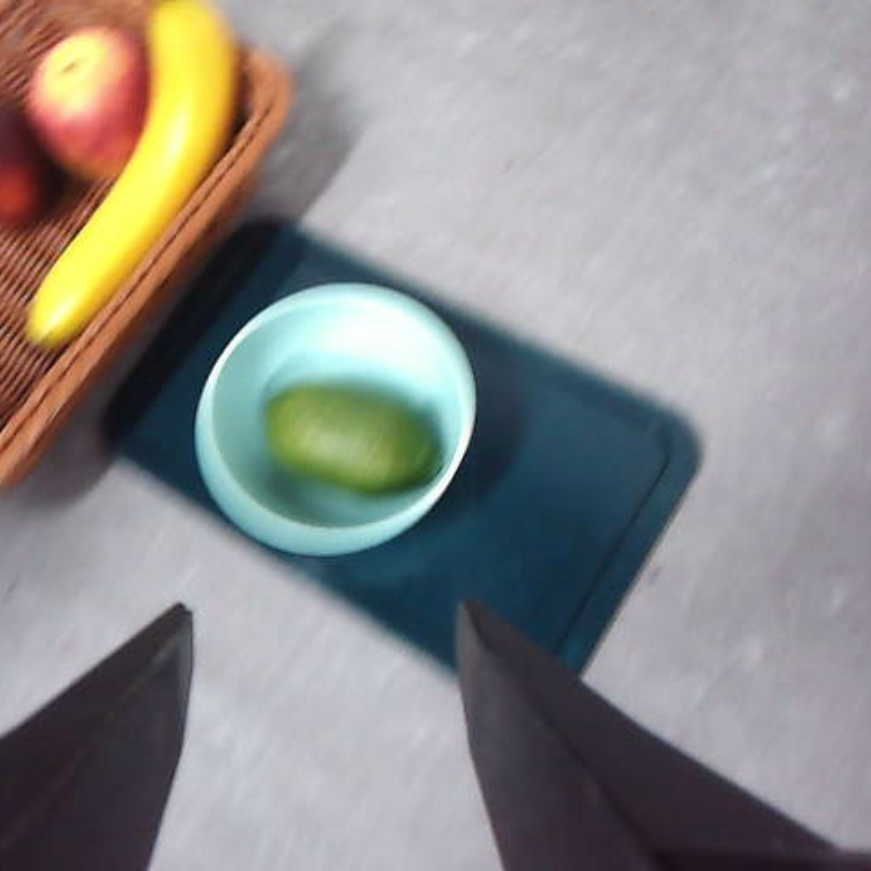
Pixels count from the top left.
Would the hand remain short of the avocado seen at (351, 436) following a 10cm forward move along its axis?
yes

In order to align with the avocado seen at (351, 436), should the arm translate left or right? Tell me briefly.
Pretty sure it's right.

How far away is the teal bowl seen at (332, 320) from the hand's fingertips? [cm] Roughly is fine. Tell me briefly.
It's 27cm.

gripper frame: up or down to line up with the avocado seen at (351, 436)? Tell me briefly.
It's down.

